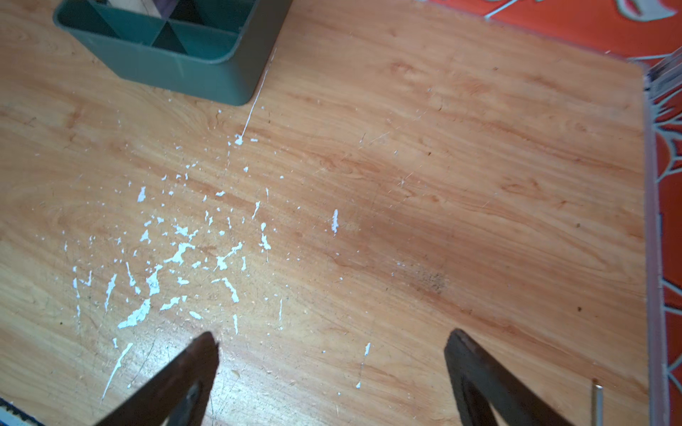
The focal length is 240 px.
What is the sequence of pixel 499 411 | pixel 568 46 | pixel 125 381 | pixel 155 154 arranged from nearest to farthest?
pixel 499 411 < pixel 125 381 < pixel 155 154 < pixel 568 46

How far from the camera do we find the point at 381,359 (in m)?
0.26

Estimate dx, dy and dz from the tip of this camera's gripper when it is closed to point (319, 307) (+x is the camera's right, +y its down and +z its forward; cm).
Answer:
(-1.4, 5.9, 17.8)

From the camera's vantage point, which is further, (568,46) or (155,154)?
(568,46)

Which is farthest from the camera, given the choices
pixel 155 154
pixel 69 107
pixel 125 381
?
pixel 69 107

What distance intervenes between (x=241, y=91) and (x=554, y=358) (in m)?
0.48

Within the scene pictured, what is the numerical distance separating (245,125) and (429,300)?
1.066 feet

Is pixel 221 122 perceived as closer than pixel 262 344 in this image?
No

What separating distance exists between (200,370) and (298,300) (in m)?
0.20

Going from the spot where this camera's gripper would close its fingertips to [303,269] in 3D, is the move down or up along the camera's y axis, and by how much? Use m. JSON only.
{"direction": "down", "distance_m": 0.021}

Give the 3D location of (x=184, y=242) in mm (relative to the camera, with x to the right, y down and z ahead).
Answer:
(-182, 43, 293)

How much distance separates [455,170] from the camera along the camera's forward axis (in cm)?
32.6

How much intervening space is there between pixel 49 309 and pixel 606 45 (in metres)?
0.86

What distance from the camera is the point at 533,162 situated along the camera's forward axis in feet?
1.09

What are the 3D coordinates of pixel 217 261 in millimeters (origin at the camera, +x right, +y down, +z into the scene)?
(-138, 62, 287)

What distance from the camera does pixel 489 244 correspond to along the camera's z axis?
29.6 centimetres

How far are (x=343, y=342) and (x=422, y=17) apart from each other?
0.49 metres

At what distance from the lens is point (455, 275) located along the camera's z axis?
0.28 m

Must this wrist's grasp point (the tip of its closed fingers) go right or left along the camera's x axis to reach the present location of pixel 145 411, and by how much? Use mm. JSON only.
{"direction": "left", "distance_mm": 46}

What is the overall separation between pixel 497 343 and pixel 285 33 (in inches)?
19.93

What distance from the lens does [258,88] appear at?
0.36 meters

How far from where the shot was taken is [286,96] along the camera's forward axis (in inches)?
14.17

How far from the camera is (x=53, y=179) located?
31.7 cm

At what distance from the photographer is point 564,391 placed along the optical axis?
251 mm

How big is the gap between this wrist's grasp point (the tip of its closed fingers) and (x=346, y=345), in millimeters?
192

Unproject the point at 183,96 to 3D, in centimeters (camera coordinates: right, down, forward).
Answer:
(-22.3, -15.3, 35.8)

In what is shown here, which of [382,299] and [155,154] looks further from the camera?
[155,154]
